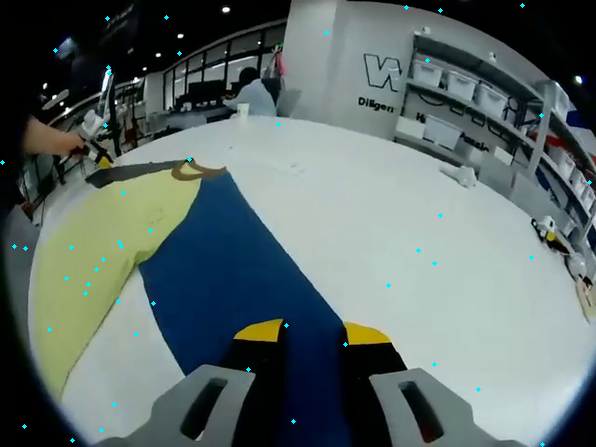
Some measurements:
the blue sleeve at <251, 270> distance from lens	0.16 m
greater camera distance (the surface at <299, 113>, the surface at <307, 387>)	the surface at <299, 113>
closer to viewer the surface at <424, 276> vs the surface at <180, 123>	the surface at <424, 276>
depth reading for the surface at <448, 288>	0.16 m
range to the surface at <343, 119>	2.23 m
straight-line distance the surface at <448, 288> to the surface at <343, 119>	2.59 m
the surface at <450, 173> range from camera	0.49 m
